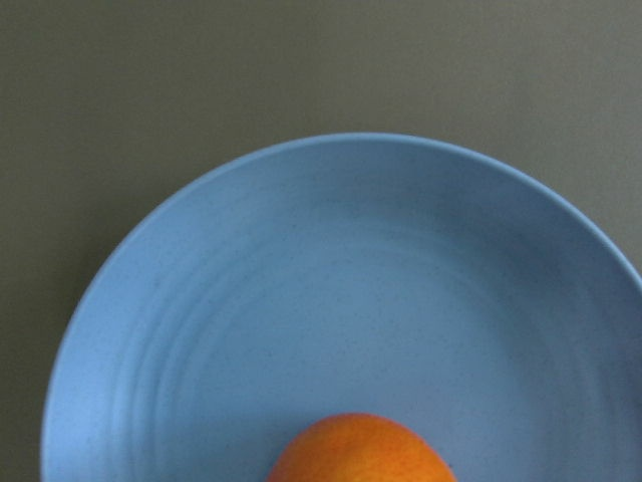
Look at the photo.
Estimate how far from the lens the spot at pixel (62, 353) is. (Unit: cm) Roughly is fine.
15

Would the spot at pixel (166, 316) be more than 34 cm from the camera in this shot? Return a boolean.
false

What's the range from the camera to the spot at pixel (376, 351) in cm? Roughly is fine.
18

What's the distance from my viewpoint to the spot at pixel (121, 217) in cm? Roughly is fine.
20

Tell me the distance between the camera and the spot at pixel (427, 230). (Unit: cm) Roughly is fine.
18

camera to the spot at pixel (213, 161) distance pls
(Unit: cm) Roughly is fine.
20

Does the spot at pixel (415, 428) fall at a range of less than 10 cm from the camera? Return a boolean.
false

